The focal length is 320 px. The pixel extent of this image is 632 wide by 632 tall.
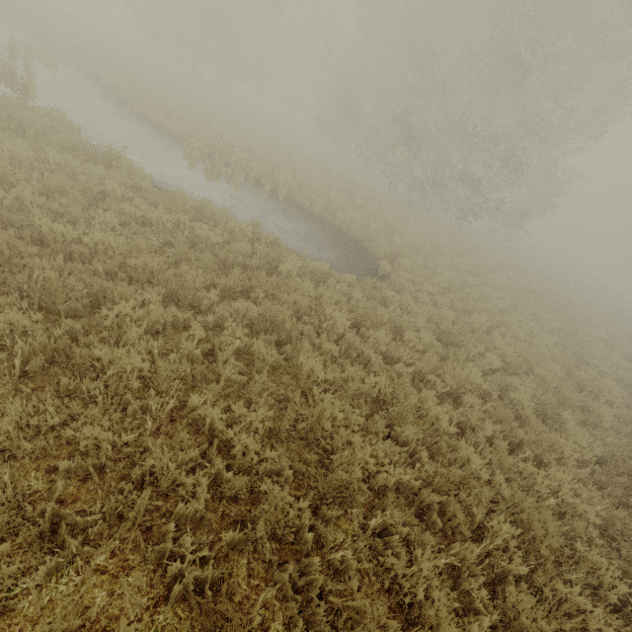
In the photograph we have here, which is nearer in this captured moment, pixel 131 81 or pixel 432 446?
pixel 432 446

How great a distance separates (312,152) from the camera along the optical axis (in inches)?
1054

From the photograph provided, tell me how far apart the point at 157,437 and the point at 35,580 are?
1.43 meters

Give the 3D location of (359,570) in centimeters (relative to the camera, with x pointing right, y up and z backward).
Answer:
(48, -280, -348)

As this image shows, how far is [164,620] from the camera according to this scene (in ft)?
8.47

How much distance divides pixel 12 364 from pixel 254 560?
3.49 metres

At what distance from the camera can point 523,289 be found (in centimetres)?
1673

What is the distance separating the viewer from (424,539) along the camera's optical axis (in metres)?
3.78

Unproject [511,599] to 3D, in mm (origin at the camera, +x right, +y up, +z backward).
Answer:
(2164, -3150, -3506)

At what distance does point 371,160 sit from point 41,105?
69.3 ft

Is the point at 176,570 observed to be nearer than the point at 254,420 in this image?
Yes

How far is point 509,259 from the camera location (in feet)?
79.0

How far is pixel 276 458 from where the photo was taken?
370 centimetres

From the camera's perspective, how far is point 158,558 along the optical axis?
9.41 ft

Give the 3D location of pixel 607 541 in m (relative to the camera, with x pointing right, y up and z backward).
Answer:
(5.00, -3.87, -5.41)

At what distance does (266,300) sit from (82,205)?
3.87 metres

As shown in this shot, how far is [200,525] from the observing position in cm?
319

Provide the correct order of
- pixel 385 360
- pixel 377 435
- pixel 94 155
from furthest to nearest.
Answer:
pixel 94 155 → pixel 385 360 → pixel 377 435

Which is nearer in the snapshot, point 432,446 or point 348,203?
point 432,446

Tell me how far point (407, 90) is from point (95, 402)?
24892 mm

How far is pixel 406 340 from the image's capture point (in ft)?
23.2

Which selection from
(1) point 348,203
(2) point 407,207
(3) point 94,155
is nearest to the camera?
(3) point 94,155
